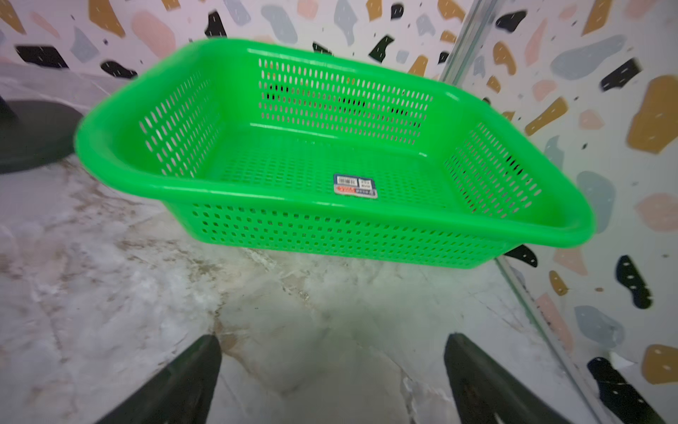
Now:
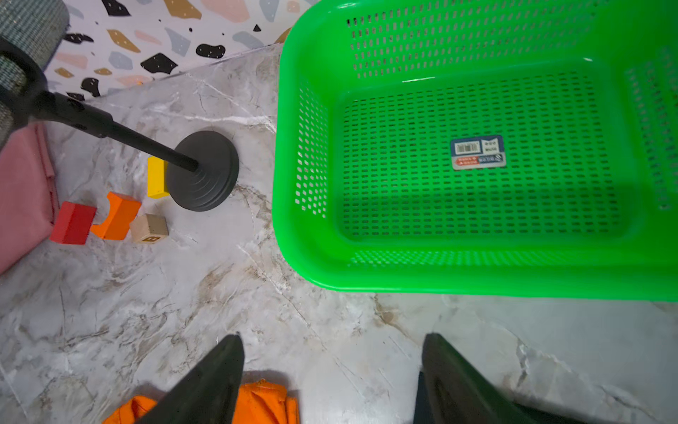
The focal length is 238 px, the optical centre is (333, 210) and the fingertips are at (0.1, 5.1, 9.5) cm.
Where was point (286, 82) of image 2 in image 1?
[179, 58]
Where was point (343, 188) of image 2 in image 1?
[220, 178]
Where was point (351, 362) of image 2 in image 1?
out of view
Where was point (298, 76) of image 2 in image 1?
[196, 67]
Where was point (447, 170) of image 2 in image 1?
[329, 192]
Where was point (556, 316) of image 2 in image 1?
[435, 339]
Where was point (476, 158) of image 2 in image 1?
[354, 189]
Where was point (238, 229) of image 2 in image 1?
[24, 205]
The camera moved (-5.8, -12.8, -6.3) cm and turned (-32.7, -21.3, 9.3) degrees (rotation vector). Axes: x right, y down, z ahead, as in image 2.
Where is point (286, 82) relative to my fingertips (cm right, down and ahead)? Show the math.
Same point in image 1: (179, 58)
Lens distortion: small
Corrected for the turn = (179, 58) rotated by (32.7, 21.3, -9.3) degrees = (179, -143)
Shift in y = -143 - 82 = -225 px
Pixels from centre = -143 - 210 = -353 px
Depth = (focal length * move down - pixels from centre * move ahead) / shift = (238 * (-12.8) - (-353) * (-6.3)) / (-225) = (-3046.4 - 2223.9) / (-225) = -5270.3 / (-225) = 23.4 cm
Right of the camera ~ -4.7 cm
Down from the camera ~ -11.8 cm
Offset = (right, down, depth) - fingertips = (-4.7, -11.8, 23.4) - (0.1, 5.1, 9.5) = (-4.8, -16.9, 13.9) cm
Between the fingers? no
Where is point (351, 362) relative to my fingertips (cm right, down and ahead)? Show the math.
Same point in image 1: out of view, so can't triangulate
Estimated depth ~ 26.4 cm
Right of the camera ~ 2.0 cm
Down from the camera ~ 15.8 cm
Offset = (right, down, depth) - fingertips = (2.0, 15.8, 26.4) - (0.1, 5.1, 9.5) = (1.9, 10.7, 16.9) cm
Between the fingers? no
